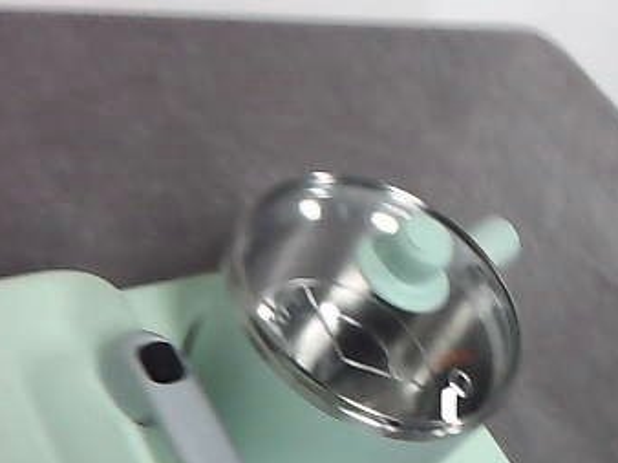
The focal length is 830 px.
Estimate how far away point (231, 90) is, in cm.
69.8
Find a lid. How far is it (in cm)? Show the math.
Pixel: (368, 304)
Endpoints: (242, 218), (504, 393)
Span in pixels = √((504 − 242)² + (393 − 218)²) = 315 px
Physical span ≈ 15.4 cm
Depth = focal length × physical span ÷ span in pixels = 830 × 15.4 ÷ 315 = 40.6 cm
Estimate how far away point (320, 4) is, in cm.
82.7
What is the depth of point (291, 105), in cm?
72.3
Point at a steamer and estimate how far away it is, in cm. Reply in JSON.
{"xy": [302, 429], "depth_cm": 37.1}
